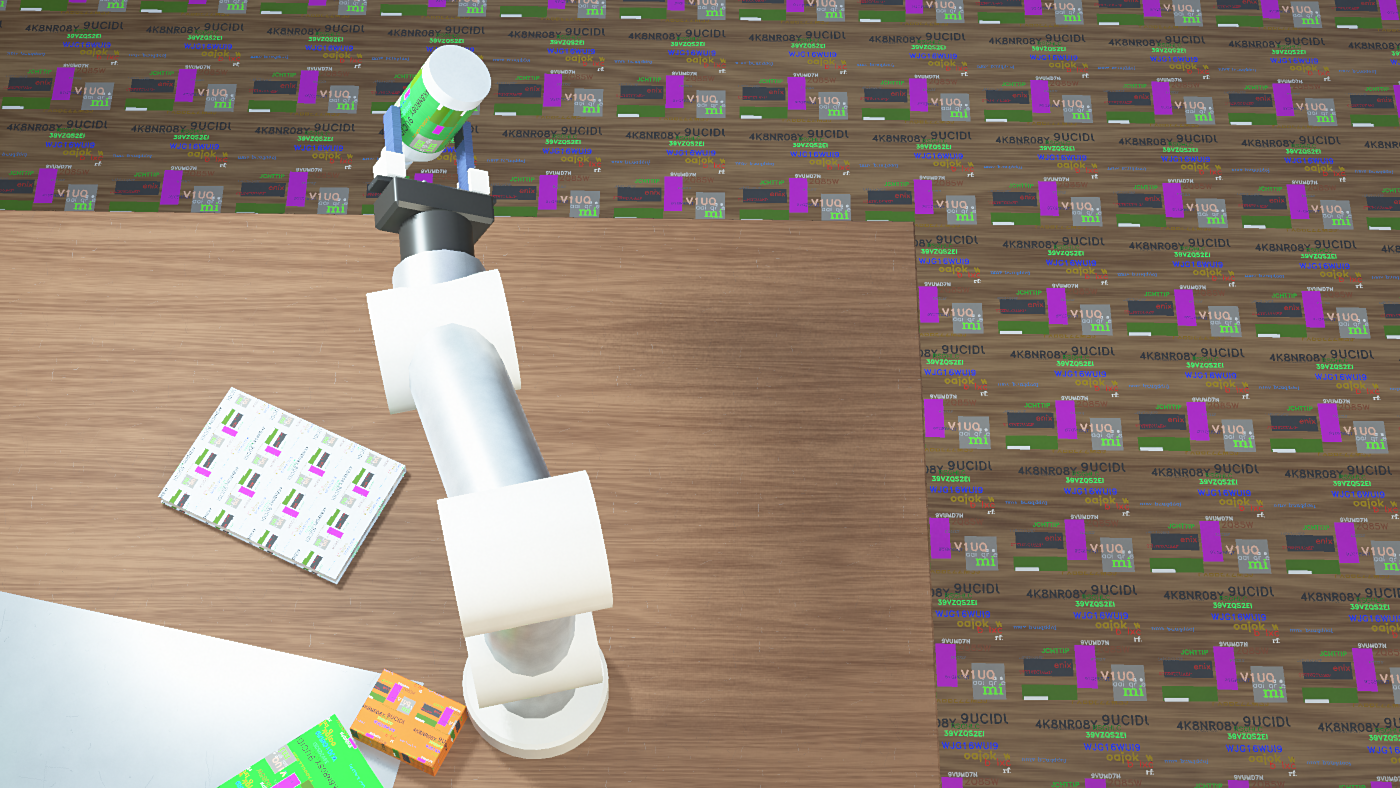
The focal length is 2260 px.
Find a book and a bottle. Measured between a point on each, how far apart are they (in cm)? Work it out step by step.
Book: at (283, 485), depth ≈ 233.5 cm
Bottle: at (440, 101), depth ≈ 205.5 cm
Difference across the image ≈ 40.9 cm
Depth difference = 233.5 − 205.5 = 28.0 cm
Total distance = √(difference across the image² + depth difference²) = √(40.9² + 28.0²) = 49.6 cm
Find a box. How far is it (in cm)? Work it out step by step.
Location: (409, 722)
Opposite edges: (365, 701), (452, 742)
Apparent span = √((452 − 365)² + (742 − 701)²) = 96 px
Actual span ≈ 9.6 cm
Depth = focal length × actual span / apparent span = 2260 × 9.6 / 96 = 226.0 cm
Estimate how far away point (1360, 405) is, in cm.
348.1
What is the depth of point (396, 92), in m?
3.738
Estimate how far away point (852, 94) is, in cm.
374.8
